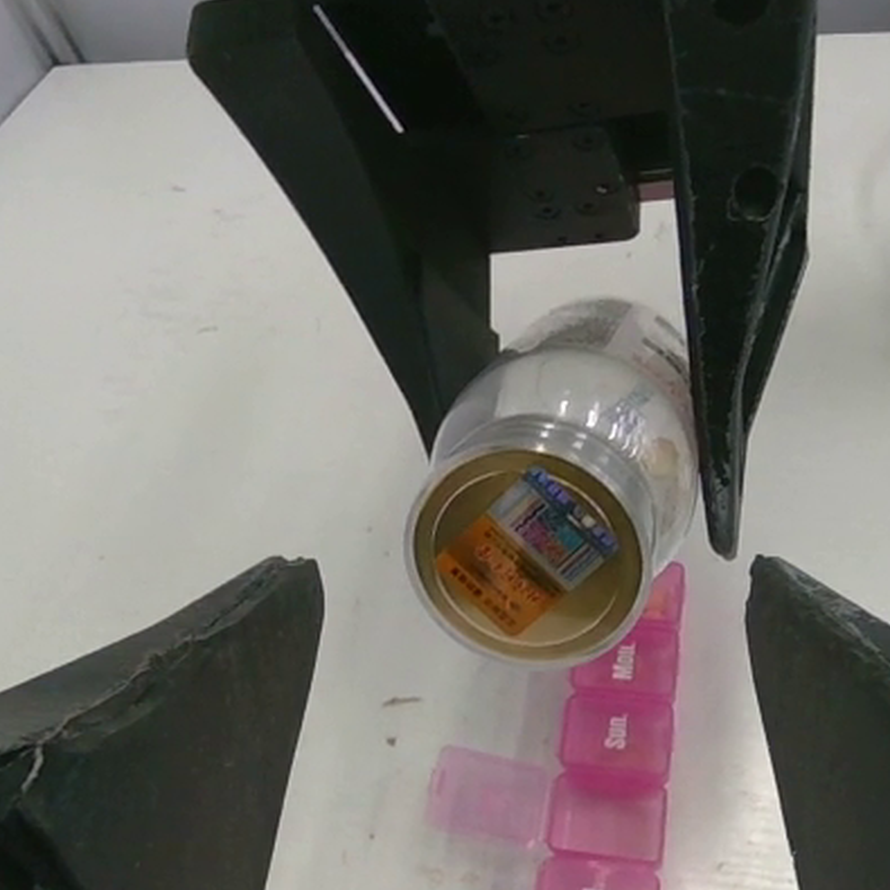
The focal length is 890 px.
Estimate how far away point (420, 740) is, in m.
0.340
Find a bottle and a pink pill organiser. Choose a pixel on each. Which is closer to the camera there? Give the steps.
Bottle: pixel (550, 514), depth ≈ 13.4 cm
Pink pill organiser: pixel (600, 814), depth ≈ 29.4 cm
Depths: 13.4 < 29.4
Answer: bottle
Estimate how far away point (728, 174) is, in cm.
14.7
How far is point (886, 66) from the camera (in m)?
0.544
